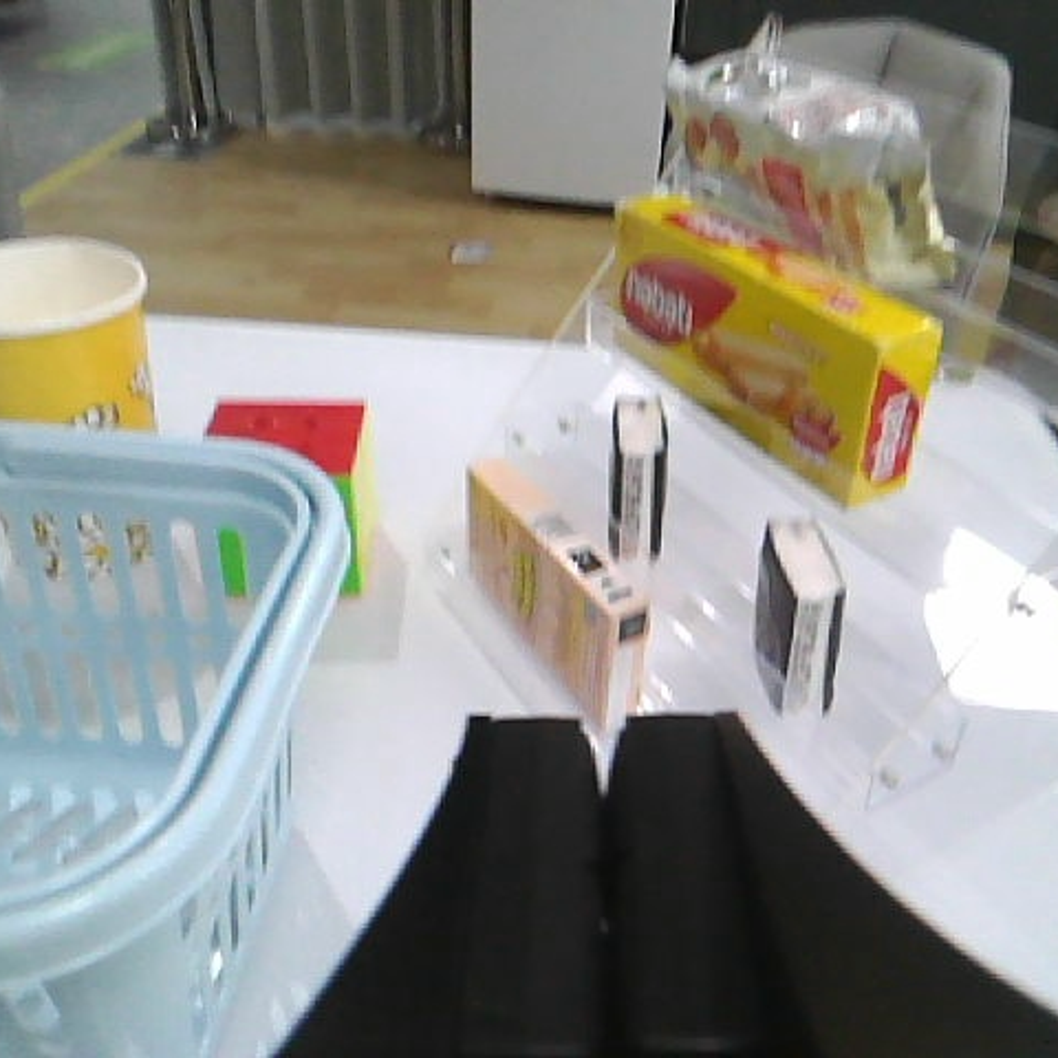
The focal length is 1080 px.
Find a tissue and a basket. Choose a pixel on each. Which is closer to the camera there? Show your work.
Tissue: at (794, 620), depth ≈ 44.8 cm
Basket: at (87, 730), depth ≈ 51.0 cm
Comparison: 44.8 < 51.0
Closer to the camera: tissue
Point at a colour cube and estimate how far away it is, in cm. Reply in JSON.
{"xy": [300, 426], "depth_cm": 64.2}
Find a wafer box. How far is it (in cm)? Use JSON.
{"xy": [779, 340], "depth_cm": 49.7}
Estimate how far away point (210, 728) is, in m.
0.318
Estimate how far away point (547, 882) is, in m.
0.086
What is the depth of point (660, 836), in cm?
9.3
